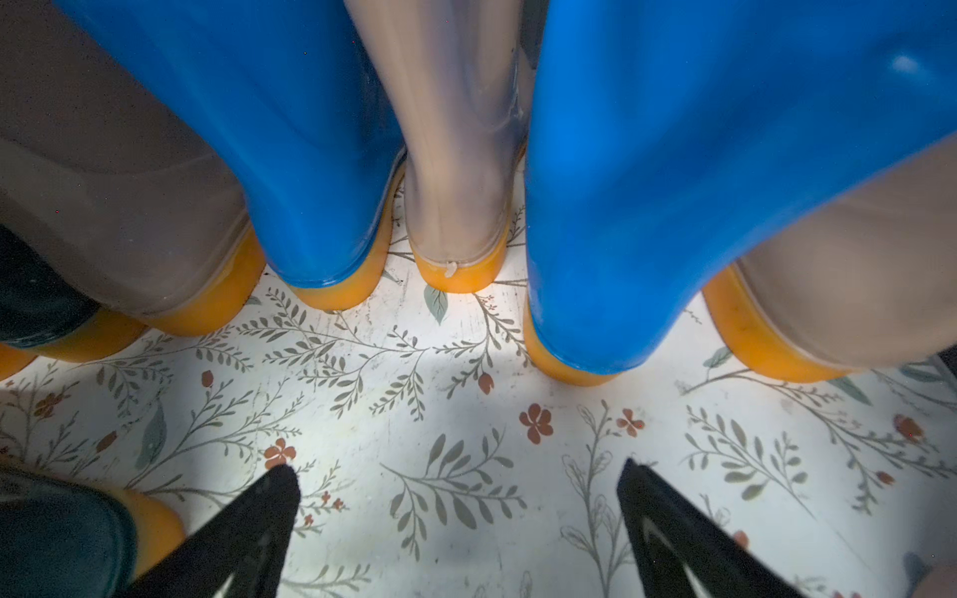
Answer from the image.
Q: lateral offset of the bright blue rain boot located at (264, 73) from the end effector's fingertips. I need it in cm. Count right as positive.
-6.4

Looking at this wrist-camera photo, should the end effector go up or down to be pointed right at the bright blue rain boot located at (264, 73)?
up

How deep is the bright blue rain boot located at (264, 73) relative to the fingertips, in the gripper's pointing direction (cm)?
6.1

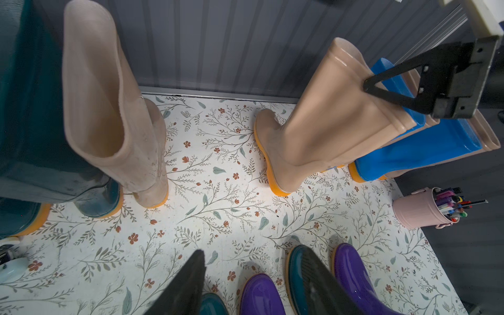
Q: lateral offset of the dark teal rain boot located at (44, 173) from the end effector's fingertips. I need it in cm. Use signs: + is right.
-16.6

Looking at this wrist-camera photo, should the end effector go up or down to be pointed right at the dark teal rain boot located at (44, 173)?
up

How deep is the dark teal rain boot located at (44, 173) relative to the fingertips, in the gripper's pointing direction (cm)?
5.8

